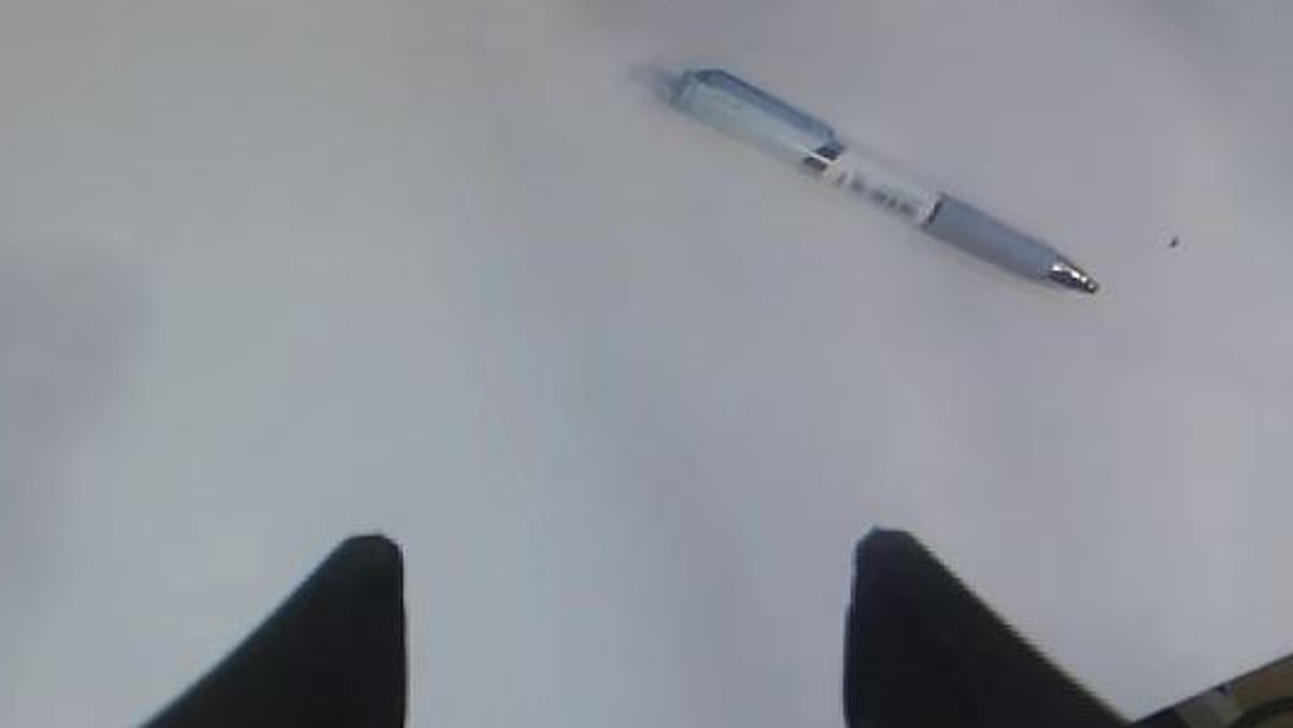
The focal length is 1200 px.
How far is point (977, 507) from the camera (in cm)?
36.0
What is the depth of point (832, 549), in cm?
35.5
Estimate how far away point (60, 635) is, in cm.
33.3
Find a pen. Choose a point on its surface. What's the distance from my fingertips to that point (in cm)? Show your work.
Where the fingertips would meet: pixel (629, 621), depth: about 12.0 cm
Pen: pixel (711, 97), depth: about 35.6 cm
Ahead = object depth - fingertip depth = 35.6 - 12.0 = 23.6 cm
Right of the fingertips: about 2.9 cm
Down from the fingertips: about -9.3 cm
Total distance = sqrt(ahead^2 + right^2 + down^2) = sqrt(23.6^2 + 2.9^2 + (-9.3)^2) = 25.5 cm
